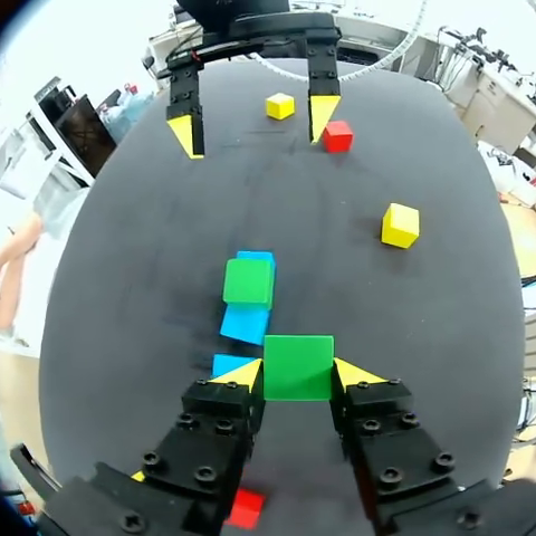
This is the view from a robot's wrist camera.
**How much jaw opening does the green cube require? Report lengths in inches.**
1.2

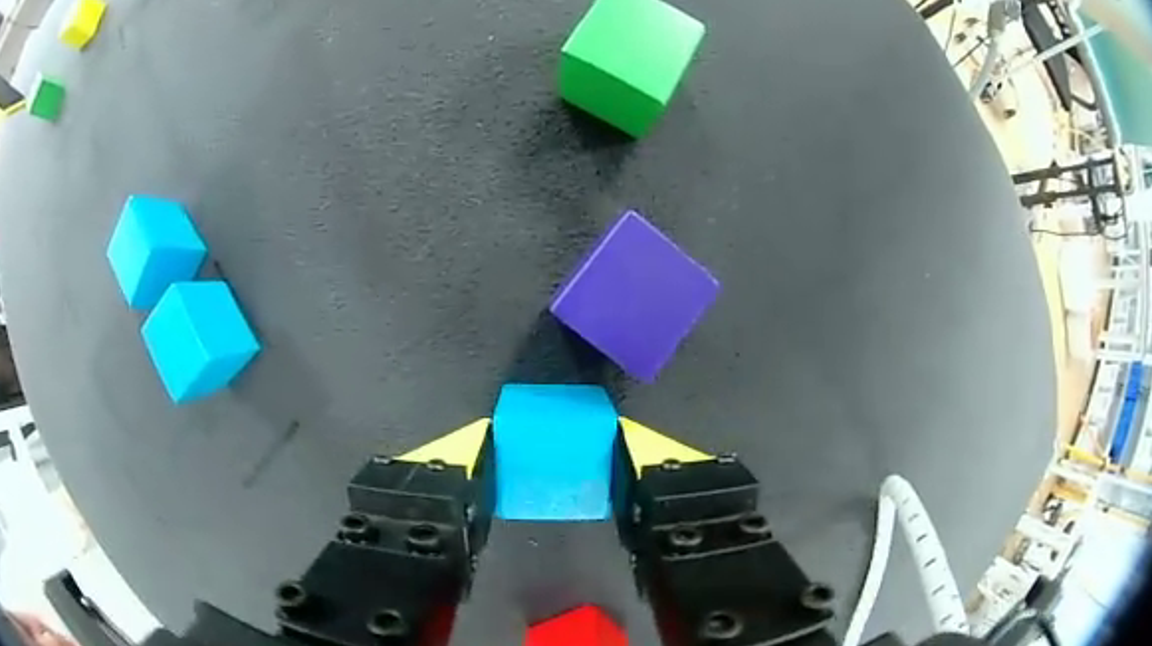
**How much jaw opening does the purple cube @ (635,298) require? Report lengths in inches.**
1.2

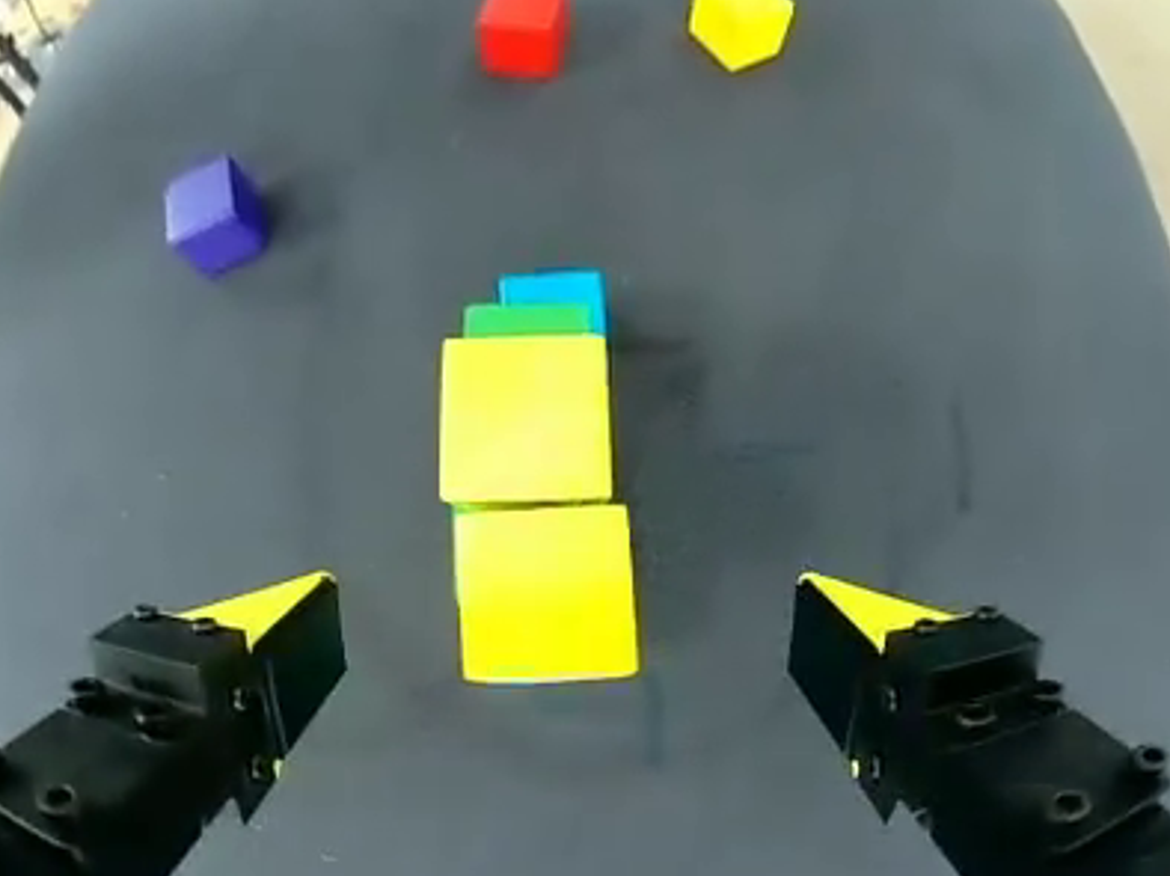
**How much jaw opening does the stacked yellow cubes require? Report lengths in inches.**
1.1

